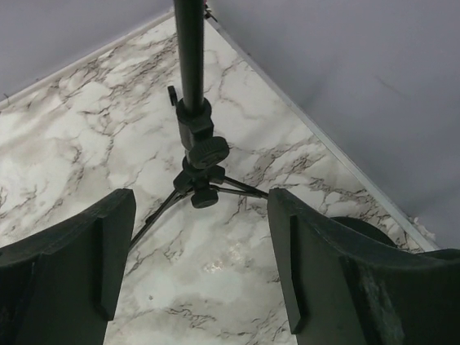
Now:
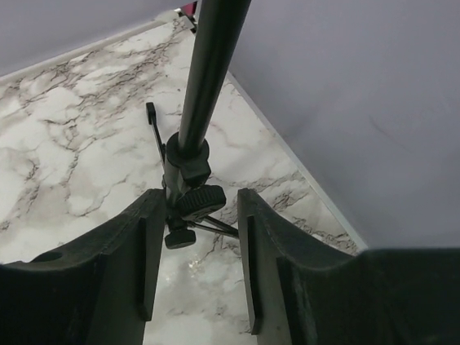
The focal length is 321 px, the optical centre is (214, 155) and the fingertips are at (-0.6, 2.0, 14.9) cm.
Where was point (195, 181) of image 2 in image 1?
[202, 135]
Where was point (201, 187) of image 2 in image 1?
[207, 139]
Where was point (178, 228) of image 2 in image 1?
[201, 189]
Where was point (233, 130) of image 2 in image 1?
[249, 103]
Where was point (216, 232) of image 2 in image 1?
[239, 194]
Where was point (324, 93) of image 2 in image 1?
[329, 57]
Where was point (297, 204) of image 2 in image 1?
[314, 165]
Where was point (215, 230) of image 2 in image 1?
[238, 192]
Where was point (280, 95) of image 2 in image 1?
[291, 66]
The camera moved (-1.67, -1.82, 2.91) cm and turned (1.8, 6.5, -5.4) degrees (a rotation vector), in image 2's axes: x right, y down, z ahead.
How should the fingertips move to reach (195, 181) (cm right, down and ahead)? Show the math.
In image 1: (202, 135)
Lens distortion: small
Without the rotation = (202, 135) rotated by (-1.8, -6.5, 5.4) degrees = (167, 142)
Disparity in y = 142 - 181 = -39 px
Pixels from centre = 142 - 155 = -13 px
Depth = (focal length × move down - pixels from centre × move ahead) / disparity = (321 × (-1.82) - (-13) × 2.91) / (-39) = (-584.22 - (-37.83)) / (-39) = -546.39 / (-39) = 14.0 cm
Right of the camera = (x - centre x) × depth / focal length = (195 - 214) × 14.0 / 321 = -0.8 cm
Down from the camera = (y - centre y) × depth / focal length = (181 - 155) × 14.0 / 321 = 1.1 cm
Offset = (right, down, depth) - fingertips = (-0.8, 1.1, 14.0) - (-0.6, 2.0, 14.9) = (-0.2, -0.9, -0.9) cm
If I closed now, would that point be between the fingertips? maybe
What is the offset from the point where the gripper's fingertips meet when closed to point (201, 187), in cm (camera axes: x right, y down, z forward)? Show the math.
In image 1: (207, 139)
Lens distortion: small
Without the rotation = (207, 139) rotated by (-1.8, -6.5, 5.4) degrees = (171, 147)
Disparity in y = 147 - 187 = -40 px
Pixels from centre = 147 - 155 = -8 px
Depth = (focal length × move down - pixels from centre × move ahead) / disparity = (321 × (-1.82) - (-8) × 2.91) / (-40) = (-584.22 - (-23.28)) / (-40) = -560.94 / (-40) = 14.0 cm
Right of the camera = (x - centre x) × depth / focal length = (201 - 214) × 14.0 / 321 = -0.6 cm
Down from the camera = (y - centre y) × depth / focal length = (187 - 155) × 14.0 / 321 = 1.4 cm
Offset = (right, down, depth) - fingertips = (-0.6, 1.4, 14.0) - (-0.6, 2.0, 14.9) = (0.0, -0.6, -0.9) cm
If I closed now, would that point be between the fingertips? maybe
